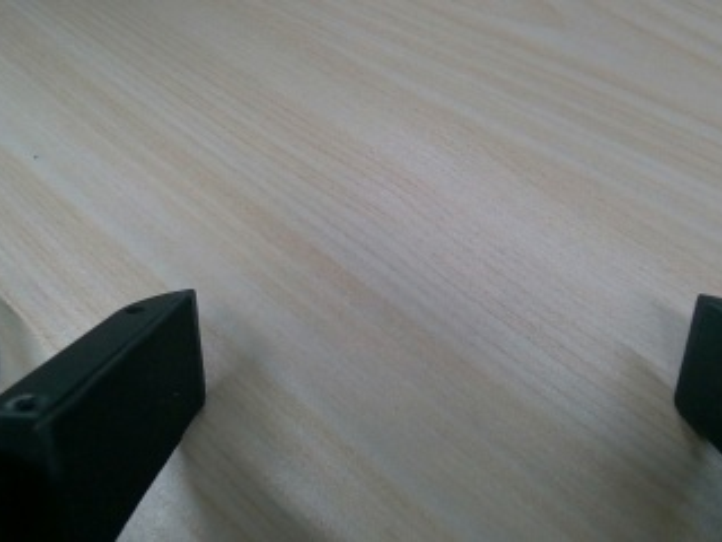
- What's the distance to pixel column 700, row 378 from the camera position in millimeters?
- 76 millimetres
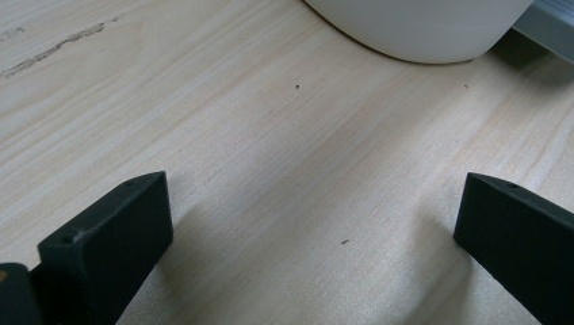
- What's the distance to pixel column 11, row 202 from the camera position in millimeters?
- 103 millimetres
